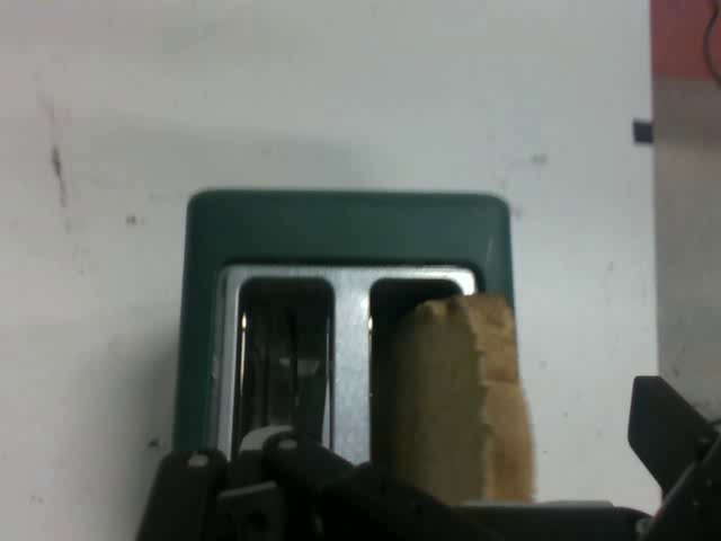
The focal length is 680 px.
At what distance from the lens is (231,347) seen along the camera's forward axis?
0.818ft

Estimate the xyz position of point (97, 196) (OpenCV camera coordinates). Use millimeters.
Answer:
(-166, -46, 431)

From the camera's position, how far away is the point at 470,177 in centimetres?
44.9

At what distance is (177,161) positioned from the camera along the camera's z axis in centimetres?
44.1

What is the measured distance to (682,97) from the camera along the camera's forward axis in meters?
1.144

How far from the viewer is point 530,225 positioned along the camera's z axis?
44.1 cm

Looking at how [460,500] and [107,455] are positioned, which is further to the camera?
[107,455]

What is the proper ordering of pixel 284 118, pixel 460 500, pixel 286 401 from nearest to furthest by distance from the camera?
pixel 460 500
pixel 286 401
pixel 284 118

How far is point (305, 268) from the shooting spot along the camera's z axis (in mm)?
256

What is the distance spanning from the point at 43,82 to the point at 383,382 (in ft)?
1.047

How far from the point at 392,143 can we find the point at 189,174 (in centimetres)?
13.4

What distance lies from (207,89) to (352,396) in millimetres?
287

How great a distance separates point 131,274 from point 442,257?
0.767 ft

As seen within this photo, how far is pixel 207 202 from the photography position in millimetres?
261

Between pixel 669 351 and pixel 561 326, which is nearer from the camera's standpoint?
pixel 561 326

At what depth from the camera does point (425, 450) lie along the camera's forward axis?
0.792 feet

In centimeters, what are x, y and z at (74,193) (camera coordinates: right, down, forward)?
(-17.9, -4.8, 43.1)

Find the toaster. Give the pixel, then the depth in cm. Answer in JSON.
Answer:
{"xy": [344, 293], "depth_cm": 25.4}
